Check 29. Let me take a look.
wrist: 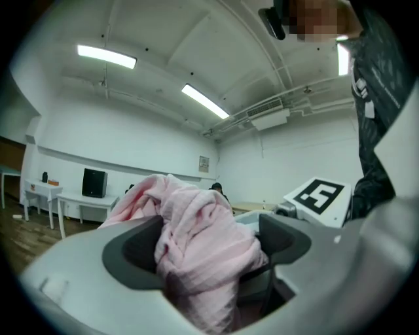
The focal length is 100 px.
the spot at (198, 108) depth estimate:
9 ft
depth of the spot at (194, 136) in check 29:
11 ft
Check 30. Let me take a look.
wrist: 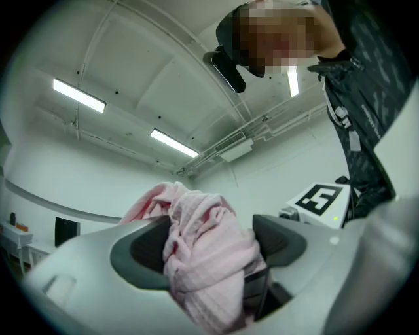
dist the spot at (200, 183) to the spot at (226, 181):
4 ft
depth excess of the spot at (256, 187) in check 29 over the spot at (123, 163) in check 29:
3 ft
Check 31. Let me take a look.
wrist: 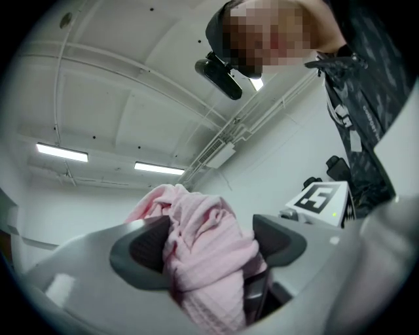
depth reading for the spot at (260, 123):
7 ft
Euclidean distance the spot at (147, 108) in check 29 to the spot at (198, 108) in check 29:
5 ft
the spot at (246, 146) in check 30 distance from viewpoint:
8 ft
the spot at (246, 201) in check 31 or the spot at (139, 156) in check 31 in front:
the spot at (139, 156) in check 31
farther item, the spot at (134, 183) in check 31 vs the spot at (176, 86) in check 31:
the spot at (134, 183) in check 31
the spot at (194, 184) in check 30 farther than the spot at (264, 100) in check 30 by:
6 ft
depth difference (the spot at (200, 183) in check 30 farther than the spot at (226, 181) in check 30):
2 ft
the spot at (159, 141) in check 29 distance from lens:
8 ft
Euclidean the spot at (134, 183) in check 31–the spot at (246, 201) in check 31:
11 ft
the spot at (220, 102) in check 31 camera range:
7 ft
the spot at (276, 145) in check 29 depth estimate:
8 ft
